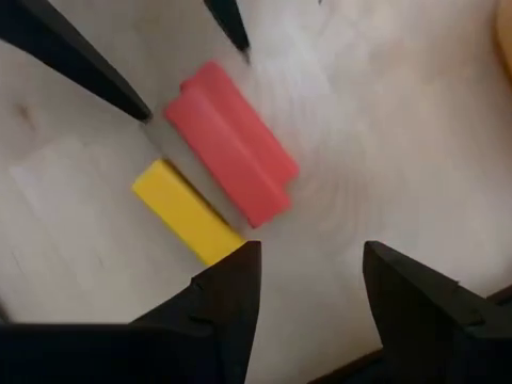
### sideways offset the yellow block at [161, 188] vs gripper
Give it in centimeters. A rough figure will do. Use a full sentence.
I need to move sideways to line up with the yellow block at [161, 188], and the move is 7 centimeters to the left.

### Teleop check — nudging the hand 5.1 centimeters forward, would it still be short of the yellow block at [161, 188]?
Yes

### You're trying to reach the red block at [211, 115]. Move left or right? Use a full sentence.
Relative to the end effector, the red block at [211, 115] falls on the left.

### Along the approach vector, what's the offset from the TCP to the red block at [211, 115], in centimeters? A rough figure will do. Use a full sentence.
Looking down the gripper's axis, the fingertips are behind the red block at [211, 115] by 8 centimeters.

